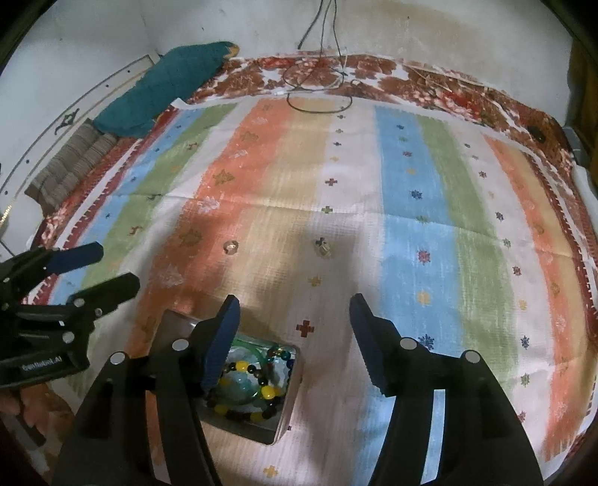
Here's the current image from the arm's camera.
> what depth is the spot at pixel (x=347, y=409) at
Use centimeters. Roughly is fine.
18
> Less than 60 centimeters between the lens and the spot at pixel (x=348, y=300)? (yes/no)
Yes.
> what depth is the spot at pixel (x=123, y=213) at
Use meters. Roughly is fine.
0.37
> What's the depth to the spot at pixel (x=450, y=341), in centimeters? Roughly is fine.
21
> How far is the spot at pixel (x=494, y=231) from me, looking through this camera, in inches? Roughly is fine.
11
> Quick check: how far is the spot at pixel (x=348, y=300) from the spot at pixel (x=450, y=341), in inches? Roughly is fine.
5
